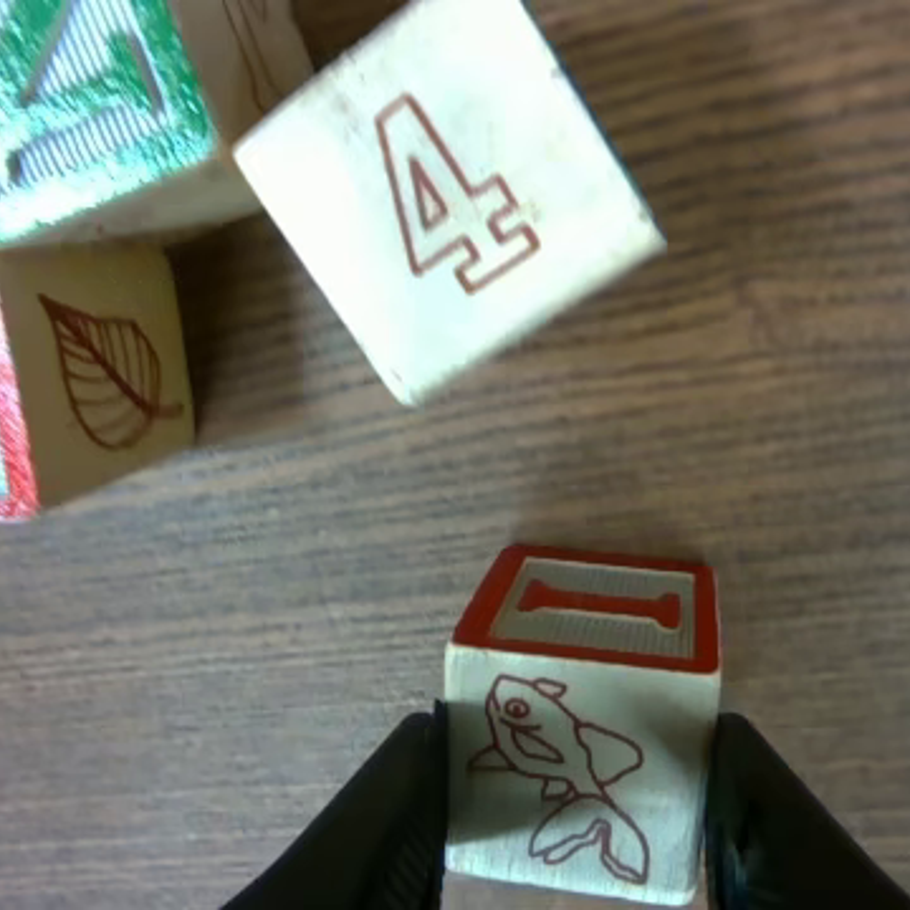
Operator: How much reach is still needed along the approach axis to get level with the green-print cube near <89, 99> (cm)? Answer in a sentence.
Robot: The axial distance from the jaws to the green-print cube near <89, 99> is 1.2 centimetres.
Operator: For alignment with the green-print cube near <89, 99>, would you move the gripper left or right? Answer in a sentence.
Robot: To line up with the green-print cube near <89, 99>, the gripper must shift left.
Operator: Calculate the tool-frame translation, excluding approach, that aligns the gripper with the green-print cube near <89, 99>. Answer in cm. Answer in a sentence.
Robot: The in-plane displacement from the gripper axis to the green-print cube near <89, 99> amounts to 4.6 centimetres to the left and 7.0 centimetres up.
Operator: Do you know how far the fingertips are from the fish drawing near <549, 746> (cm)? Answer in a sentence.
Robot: The fish drawing near <549, 746> sits 0.6 centimetres from the gripper's fingertips.
